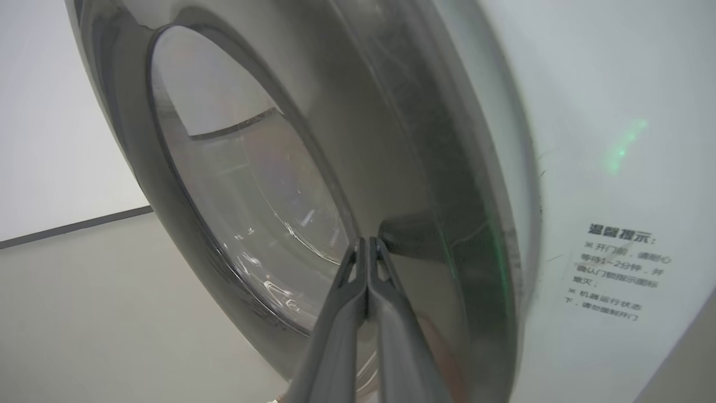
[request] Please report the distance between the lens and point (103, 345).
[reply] The camera is 0.663 meters from point (103, 345).
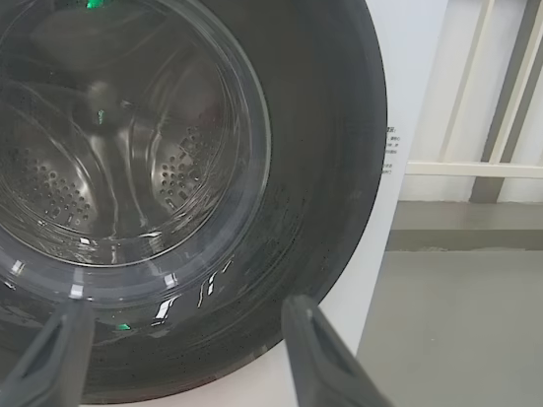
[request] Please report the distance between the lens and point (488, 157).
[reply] The camera is 1.648 meters from point (488, 157).
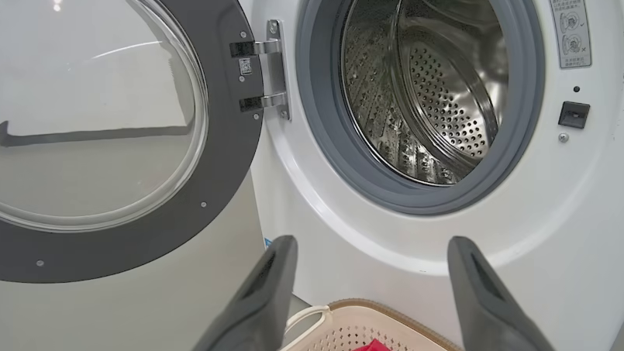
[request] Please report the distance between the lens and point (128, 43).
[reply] The camera is 0.433 meters from point (128, 43).
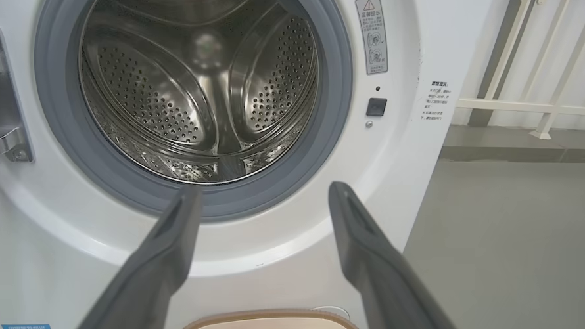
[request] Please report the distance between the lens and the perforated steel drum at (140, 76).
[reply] The camera is 0.541 meters from the perforated steel drum at (140, 76).
